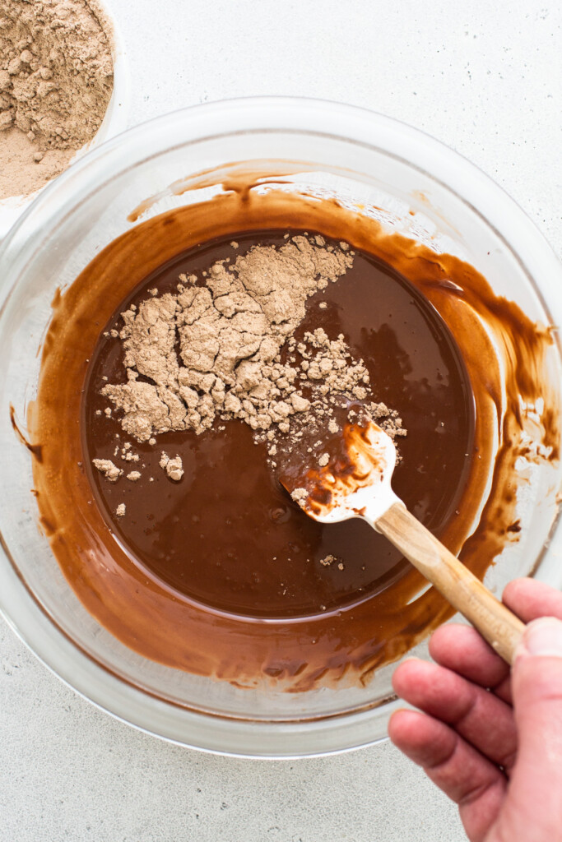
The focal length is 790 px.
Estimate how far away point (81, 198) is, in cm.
35.7
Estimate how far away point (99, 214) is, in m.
0.365
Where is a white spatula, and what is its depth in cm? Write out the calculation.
Location: (401, 529)
Edge pixels: (328, 462), (516, 644)
Apparent size = √((516 - 328)² + (644 - 462)²) = 262 px
Actual size ≈ 11.3 cm
Depth = focal length × actual size / apparent size = 790 × 11.3 / 262 = 34.1 cm
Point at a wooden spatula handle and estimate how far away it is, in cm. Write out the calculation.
Location: (452, 580)
Edge pixels: (386, 513), (516, 645)
Apparent size = √((516 - 386)² + (645 - 513)²) = 185 px
Actual size ≈ 7.3 cm
Depth = focal length × actual size / apparent size = 790 × 7.3 / 185 = 31.2 cm
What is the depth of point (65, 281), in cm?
37.1
